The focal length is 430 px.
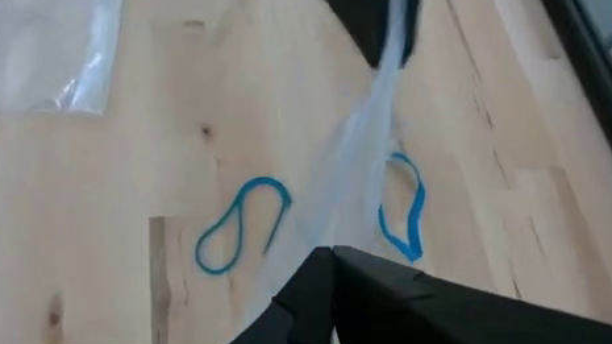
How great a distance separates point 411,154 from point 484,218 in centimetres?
6.7

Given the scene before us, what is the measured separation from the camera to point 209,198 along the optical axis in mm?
267

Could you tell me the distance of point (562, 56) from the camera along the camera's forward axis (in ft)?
1.279

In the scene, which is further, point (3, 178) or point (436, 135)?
point (436, 135)

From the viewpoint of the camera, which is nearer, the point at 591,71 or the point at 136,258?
the point at 136,258

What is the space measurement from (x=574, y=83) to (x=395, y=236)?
23.1 cm

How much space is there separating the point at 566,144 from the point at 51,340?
0.382 meters

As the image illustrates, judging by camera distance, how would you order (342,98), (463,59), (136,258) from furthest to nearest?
1. (463,59)
2. (342,98)
3. (136,258)

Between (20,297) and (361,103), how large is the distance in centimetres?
25.1

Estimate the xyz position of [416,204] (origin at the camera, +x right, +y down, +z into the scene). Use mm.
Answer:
(75, 23, 294)

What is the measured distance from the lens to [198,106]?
29.4 centimetres

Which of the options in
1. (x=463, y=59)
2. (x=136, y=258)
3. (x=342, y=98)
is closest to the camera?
(x=136, y=258)

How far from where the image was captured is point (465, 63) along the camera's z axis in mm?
362

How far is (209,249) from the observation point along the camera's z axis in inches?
9.96

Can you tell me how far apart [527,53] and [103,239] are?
1.213 ft

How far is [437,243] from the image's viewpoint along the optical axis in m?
0.285

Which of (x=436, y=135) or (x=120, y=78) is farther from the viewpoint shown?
(x=436, y=135)

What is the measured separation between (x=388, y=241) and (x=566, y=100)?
214 mm

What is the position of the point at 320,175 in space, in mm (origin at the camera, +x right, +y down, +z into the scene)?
(9, 3, 289)

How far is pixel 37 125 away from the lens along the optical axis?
0.265 m

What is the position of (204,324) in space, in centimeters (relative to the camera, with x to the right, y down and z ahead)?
(-5.7, 8.6, 23.4)

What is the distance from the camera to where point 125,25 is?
12.26 inches

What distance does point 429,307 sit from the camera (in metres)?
0.061
